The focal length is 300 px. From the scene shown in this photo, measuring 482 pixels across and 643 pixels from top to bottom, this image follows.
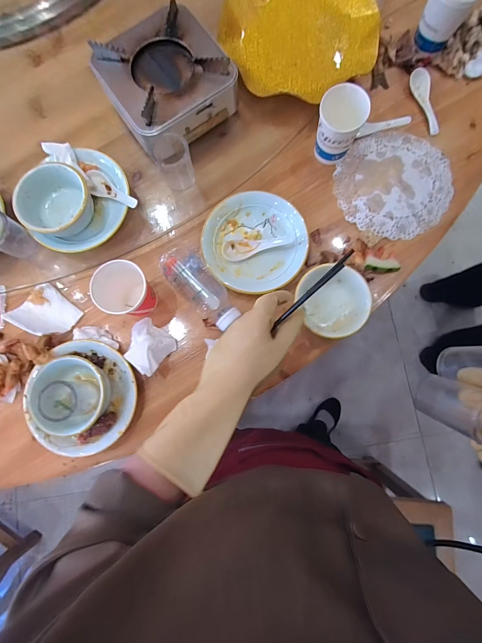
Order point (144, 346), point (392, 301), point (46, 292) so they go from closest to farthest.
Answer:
1. point (144, 346)
2. point (46, 292)
3. point (392, 301)

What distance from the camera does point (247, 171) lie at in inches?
21.10

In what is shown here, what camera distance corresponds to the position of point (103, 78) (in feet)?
1.506

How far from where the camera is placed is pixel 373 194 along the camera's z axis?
50.9 cm

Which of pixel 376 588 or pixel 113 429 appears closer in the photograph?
pixel 376 588

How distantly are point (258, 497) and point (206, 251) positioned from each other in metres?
0.362

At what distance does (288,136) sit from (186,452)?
53.4 cm

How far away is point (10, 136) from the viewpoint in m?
0.552

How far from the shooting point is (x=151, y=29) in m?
0.466

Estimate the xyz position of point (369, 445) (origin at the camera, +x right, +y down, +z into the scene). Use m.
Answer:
(0.487, 0.469, 1.135)

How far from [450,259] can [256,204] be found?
1.149 m

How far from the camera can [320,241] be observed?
0.512 metres

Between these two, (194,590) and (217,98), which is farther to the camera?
(217,98)

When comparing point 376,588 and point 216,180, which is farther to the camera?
point 216,180

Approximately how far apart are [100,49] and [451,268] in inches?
54.32

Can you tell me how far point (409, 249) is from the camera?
1.639ft

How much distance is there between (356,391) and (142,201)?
3.367 ft

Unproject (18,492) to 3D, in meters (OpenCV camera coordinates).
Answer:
(-0.857, 0.658, 1.159)

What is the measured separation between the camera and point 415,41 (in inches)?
21.85

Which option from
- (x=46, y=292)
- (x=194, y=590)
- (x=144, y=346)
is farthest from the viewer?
(x=46, y=292)

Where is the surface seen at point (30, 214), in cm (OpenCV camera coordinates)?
(-32.3, -16.4, 46.1)

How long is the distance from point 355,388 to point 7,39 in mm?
1387

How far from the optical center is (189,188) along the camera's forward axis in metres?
0.500
